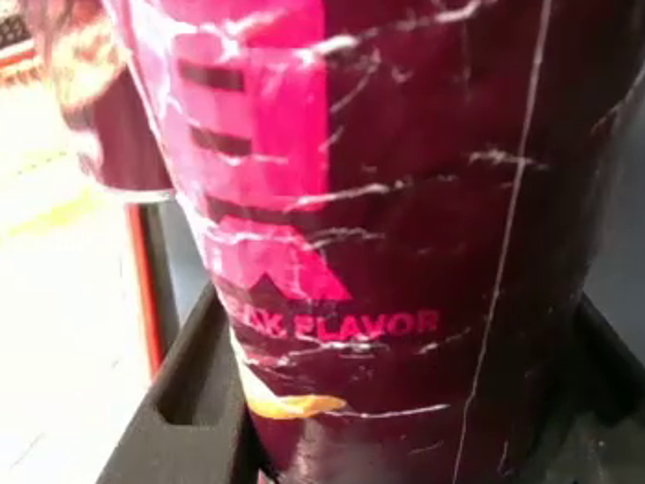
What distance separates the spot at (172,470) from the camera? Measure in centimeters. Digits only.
7.6
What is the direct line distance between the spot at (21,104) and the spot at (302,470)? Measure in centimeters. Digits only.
73.6
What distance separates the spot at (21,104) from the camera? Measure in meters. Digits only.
0.705
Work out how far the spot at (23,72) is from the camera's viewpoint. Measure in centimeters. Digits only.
69.3
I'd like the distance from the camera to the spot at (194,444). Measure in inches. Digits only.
3.1
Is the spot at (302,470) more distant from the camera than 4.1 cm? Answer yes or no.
yes
